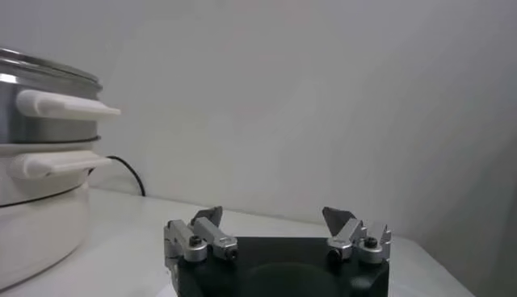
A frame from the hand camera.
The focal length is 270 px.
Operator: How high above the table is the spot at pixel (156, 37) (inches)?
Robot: 14.3 inches
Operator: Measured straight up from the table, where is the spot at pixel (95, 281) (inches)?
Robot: 0.0 inches
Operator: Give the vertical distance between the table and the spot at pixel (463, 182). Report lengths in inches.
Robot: 5.0 inches
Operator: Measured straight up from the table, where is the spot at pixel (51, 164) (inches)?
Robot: 5.4 inches
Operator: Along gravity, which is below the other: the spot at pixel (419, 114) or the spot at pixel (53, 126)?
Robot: the spot at pixel (53, 126)
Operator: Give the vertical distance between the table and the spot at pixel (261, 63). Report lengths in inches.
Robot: 12.8 inches
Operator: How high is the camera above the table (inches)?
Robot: 7.7 inches
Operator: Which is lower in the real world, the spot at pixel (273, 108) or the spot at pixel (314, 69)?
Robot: the spot at pixel (273, 108)
